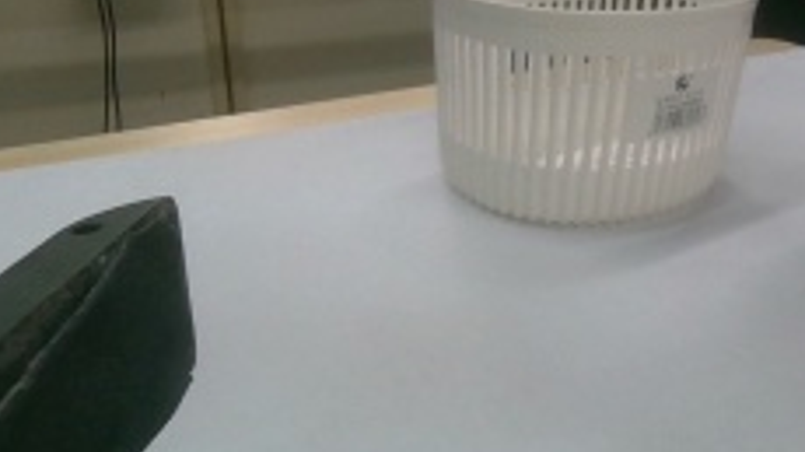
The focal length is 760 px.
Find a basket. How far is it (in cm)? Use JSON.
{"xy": [586, 47], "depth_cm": 30.6}
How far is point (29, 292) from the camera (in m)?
0.066
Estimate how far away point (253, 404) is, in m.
0.237
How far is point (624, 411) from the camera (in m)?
0.239
